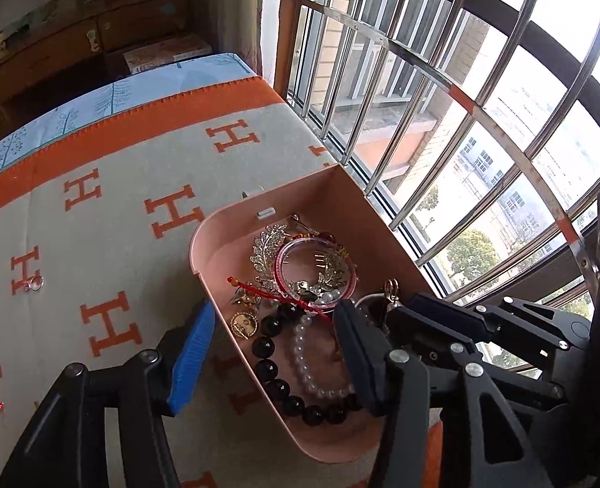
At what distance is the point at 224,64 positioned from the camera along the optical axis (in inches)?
13.93

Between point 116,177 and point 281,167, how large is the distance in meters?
0.171

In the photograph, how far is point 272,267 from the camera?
0.613ft

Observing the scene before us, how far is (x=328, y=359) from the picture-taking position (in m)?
0.178

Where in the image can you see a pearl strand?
[305, 368]

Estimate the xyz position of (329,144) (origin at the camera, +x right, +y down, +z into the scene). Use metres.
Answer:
(0.094, -0.307, 0.790)

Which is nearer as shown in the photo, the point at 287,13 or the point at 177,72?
the point at 177,72

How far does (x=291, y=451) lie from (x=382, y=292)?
0.460 ft

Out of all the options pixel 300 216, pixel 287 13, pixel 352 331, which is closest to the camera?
pixel 352 331

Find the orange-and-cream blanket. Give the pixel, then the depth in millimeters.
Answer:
[64,226], 184 millimeters

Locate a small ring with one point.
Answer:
(34, 283)

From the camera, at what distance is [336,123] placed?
2.519 feet

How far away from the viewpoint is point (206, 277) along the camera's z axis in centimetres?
19.1

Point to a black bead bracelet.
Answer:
[278,367]

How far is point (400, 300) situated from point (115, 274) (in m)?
0.228

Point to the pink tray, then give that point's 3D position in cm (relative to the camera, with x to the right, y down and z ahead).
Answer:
(325,192), at (2.2, -4.3, 22.3)

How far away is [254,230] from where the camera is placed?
0.212 metres

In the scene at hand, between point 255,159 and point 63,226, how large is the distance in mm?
210

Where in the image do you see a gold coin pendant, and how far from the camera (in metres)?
(244,326), 0.177 metres

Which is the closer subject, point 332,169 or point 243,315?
point 243,315

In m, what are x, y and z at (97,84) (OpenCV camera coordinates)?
(-0.738, -0.590, 0.646)

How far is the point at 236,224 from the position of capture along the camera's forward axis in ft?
0.626

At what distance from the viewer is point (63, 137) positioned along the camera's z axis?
0.754 feet
